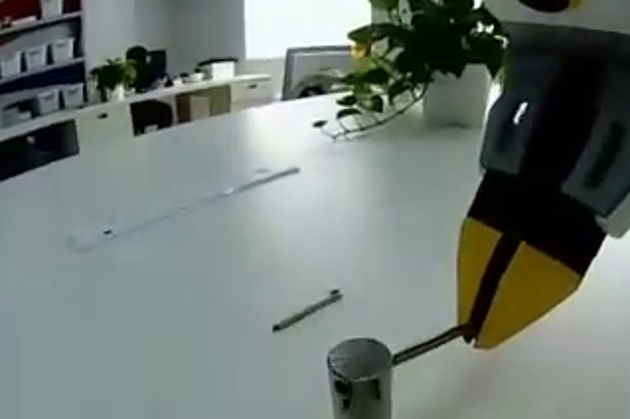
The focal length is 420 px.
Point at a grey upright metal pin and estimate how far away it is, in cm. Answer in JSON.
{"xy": [360, 408], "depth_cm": 12.0}
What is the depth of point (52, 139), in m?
3.097
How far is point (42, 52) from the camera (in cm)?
331.9
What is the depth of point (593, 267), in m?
0.293
